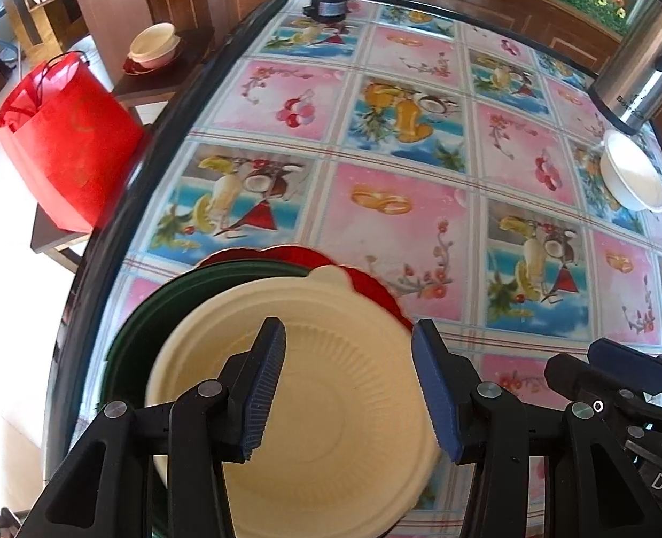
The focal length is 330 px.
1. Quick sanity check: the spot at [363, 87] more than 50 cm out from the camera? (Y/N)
N
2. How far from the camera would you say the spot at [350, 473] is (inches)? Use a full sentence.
The range from the camera to the spot at [350, 473] is 6.3 in.
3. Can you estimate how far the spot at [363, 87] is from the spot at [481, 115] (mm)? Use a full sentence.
From the spot at [481, 115] to the spot at [363, 87] it is 145 mm.
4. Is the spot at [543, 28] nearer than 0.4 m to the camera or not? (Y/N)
N
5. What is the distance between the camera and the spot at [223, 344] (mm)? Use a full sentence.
From where the picture was taken, the spot at [223, 344] is about 168 mm away.
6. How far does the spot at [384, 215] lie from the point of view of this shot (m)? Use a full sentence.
The z-distance from the camera to the spot at [384, 215] is 0.273 m.
